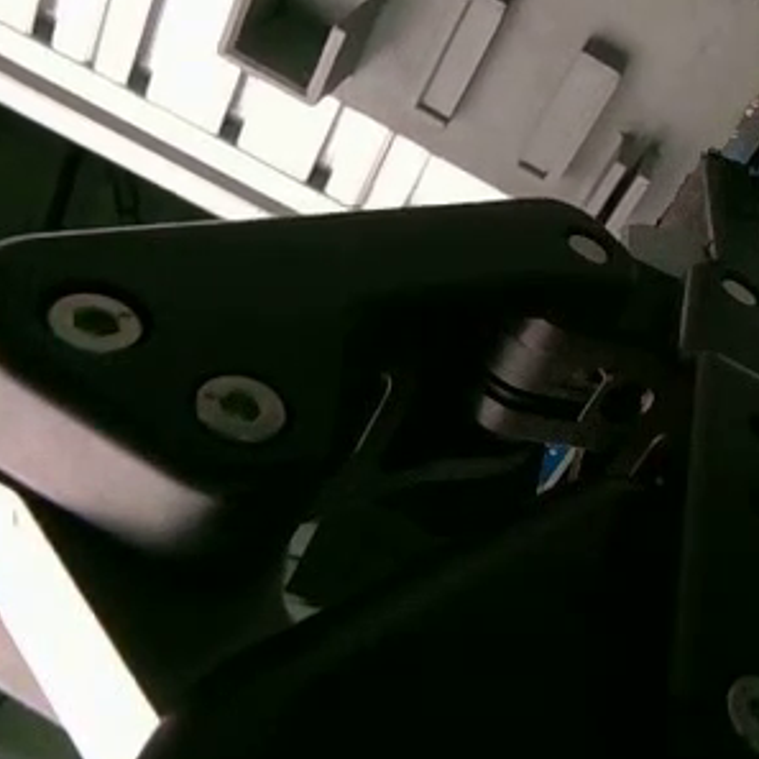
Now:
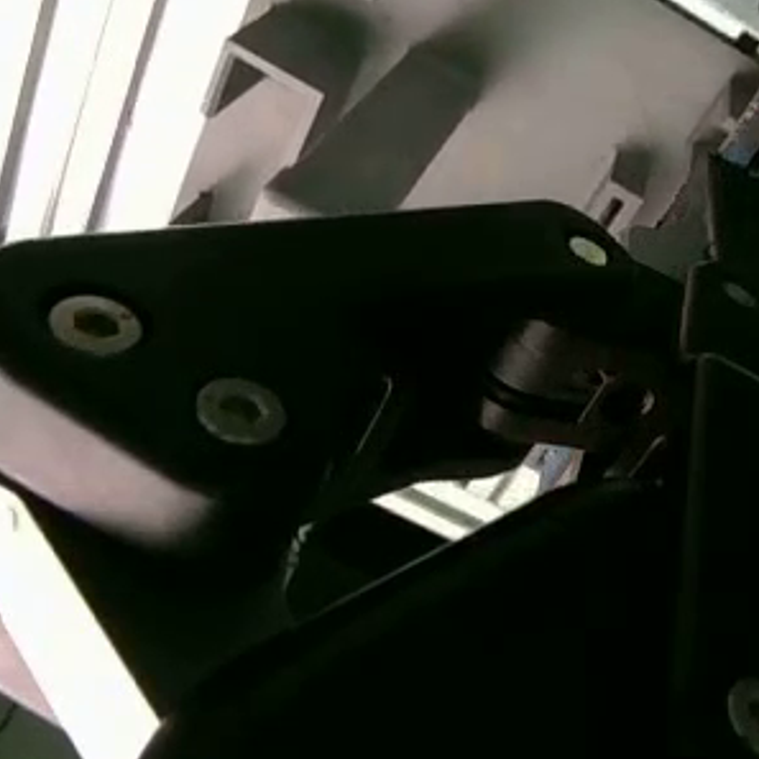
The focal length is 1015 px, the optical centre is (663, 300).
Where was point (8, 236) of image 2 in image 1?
[60, 14]
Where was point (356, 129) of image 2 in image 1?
out of view
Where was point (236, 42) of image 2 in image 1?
out of view
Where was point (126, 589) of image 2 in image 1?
on the gripper
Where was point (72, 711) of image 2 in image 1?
on the gripper
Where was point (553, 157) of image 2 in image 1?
out of view
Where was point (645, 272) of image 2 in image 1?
on the gripper
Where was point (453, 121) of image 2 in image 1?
out of view
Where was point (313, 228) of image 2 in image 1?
on the gripper
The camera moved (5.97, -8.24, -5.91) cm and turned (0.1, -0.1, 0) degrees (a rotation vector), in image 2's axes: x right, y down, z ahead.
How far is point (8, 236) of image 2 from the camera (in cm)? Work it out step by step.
Same point in image 1: (60, 14)
Lens distortion: too large to triangulate
Depth by eye ≈ 45.1 cm
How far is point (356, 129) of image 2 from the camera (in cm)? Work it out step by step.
Same point in image 1: out of view, so can't triangulate
Depth by eye ≈ 31.0 cm
